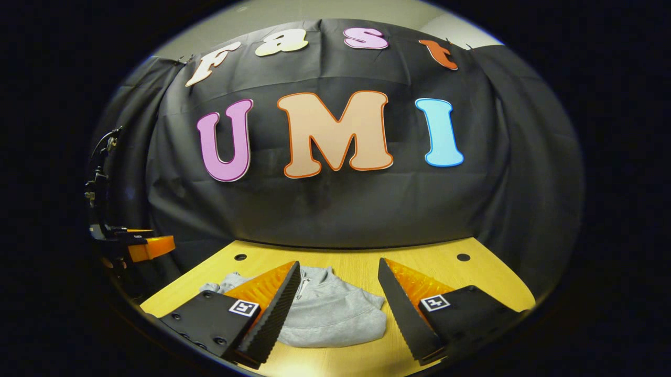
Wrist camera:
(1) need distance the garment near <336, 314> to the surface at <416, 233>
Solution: Roughly 42.9 cm.
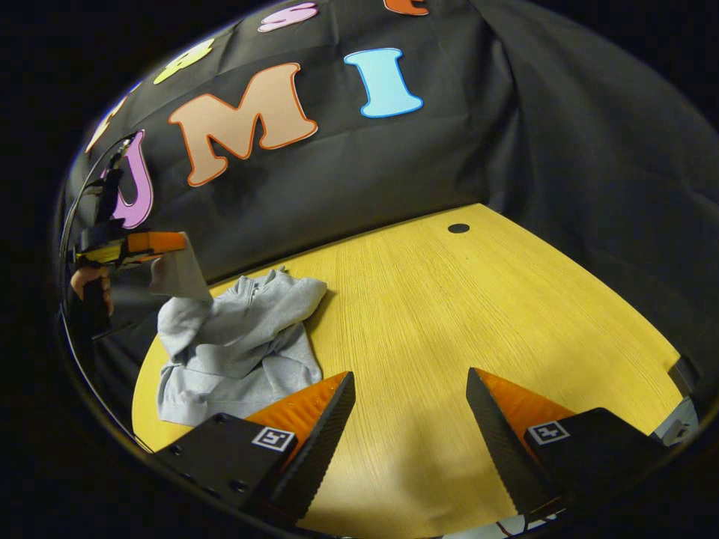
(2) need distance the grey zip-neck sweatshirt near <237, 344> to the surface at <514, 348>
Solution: Roughly 38.8 cm.
